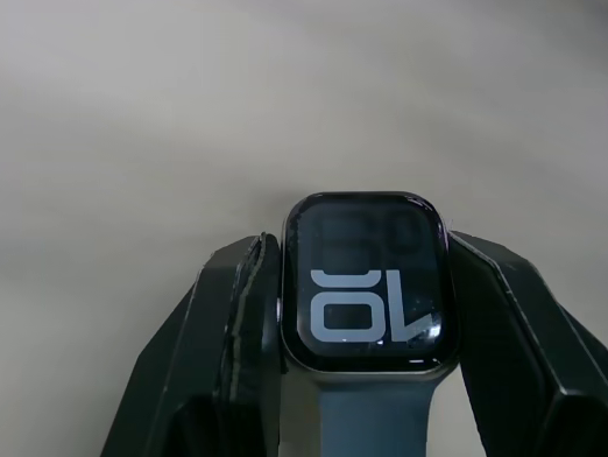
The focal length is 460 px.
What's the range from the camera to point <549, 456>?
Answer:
around 6.0 cm
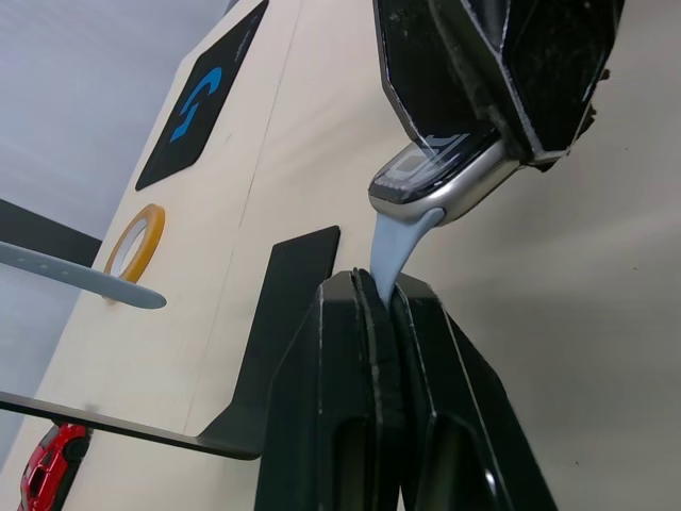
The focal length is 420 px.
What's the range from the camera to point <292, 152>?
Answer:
around 33.1 cm
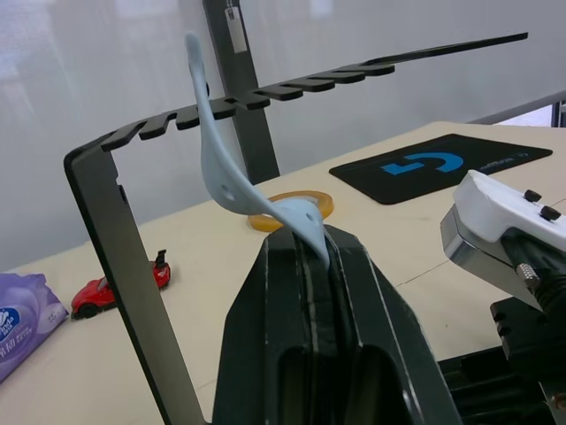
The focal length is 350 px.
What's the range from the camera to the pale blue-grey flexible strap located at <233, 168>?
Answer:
around 6.8 cm
